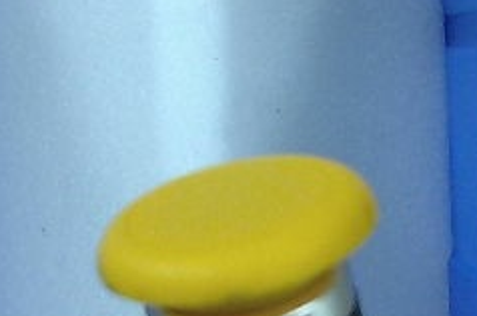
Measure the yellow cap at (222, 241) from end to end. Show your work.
Real size ≈ 4.4 cm
Opposite edges: (101, 261), (376, 216)
Size in the image = √((376 - 101)² + (261 - 216)²) = 279 px
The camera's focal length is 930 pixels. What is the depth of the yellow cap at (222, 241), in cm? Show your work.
Distance from the camera = focal length × real size / size in the image = 930 × 4.4 / 279 = 14.7 cm
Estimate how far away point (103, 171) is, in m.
0.31
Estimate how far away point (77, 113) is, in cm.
30.9
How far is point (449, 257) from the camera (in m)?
0.32
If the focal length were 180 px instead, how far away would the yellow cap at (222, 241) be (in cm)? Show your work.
Distance from the camera = focal length × real size / size in the image = 180 × 4.4 / 279 = 2.8 cm
